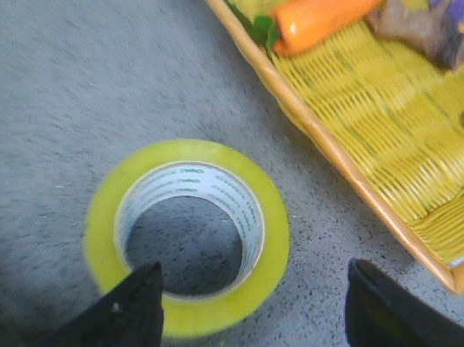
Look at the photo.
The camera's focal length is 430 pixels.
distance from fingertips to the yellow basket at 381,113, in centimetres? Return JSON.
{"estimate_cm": 26.2}
